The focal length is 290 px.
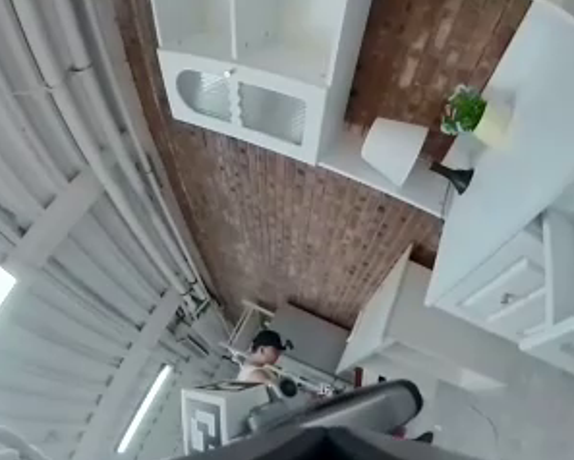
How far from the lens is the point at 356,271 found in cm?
202.2

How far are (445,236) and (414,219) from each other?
0.56m

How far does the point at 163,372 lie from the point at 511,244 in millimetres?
3618

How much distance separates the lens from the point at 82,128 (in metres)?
1.43

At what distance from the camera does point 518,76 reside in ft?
2.23

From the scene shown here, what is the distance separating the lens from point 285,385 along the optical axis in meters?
0.24

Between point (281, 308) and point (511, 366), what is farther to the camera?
point (281, 308)

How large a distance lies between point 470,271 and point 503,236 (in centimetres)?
13.5

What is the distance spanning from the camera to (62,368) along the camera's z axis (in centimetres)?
210.1

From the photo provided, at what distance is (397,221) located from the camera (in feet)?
4.89

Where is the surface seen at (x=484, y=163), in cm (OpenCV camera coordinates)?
(59.1, -22.5, 77.9)

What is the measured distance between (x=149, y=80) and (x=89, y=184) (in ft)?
2.67

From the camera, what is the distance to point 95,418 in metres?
2.54

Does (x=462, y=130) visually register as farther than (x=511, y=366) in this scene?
No

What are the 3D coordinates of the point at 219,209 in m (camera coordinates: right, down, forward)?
(-0.518, -0.160, 2.260)

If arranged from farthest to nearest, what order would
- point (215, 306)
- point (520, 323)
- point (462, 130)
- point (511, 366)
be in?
point (215, 306) → point (511, 366) → point (462, 130) → point (520, 323)

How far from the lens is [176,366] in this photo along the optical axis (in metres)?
4.02

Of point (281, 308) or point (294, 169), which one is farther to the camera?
point (281, 308)

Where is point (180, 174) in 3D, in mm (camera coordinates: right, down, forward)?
(-782, -415, 2149)

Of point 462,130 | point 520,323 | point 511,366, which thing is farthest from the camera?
point 511,366

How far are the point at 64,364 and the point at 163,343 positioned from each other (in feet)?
5.04

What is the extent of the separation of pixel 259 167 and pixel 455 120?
3.720ft

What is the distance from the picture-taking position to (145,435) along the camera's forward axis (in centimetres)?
362.6
